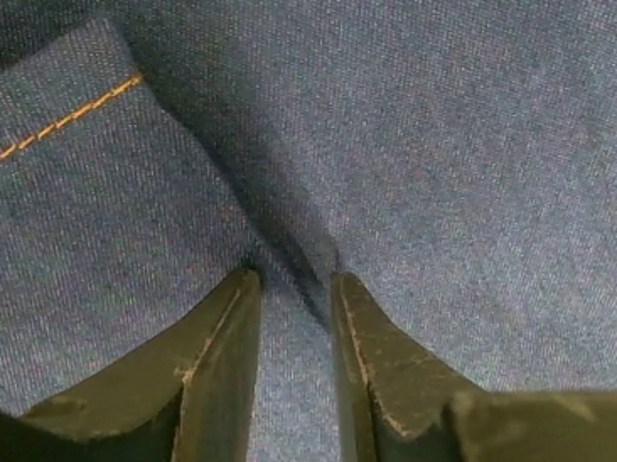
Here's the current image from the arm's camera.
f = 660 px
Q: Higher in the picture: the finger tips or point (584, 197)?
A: point (584, 197)
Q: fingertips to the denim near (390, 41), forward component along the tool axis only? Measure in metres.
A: 0.027
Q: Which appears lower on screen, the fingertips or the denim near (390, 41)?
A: the fingertips
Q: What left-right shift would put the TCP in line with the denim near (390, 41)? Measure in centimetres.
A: 2.0 to the right
